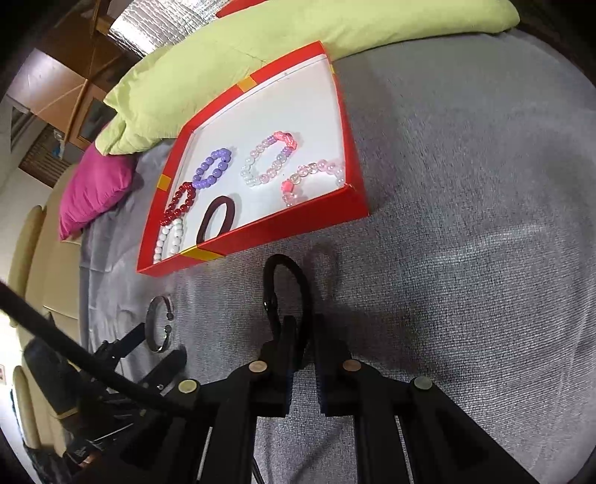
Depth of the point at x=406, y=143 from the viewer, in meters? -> About 0.126m
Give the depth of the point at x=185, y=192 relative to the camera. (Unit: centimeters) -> About 25.8cm
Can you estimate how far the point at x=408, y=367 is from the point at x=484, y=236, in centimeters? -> About 7.6cm
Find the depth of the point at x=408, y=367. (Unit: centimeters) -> About 9.1cm
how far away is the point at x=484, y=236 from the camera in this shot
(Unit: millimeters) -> About 88mm
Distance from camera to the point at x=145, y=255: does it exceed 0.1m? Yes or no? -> Yes
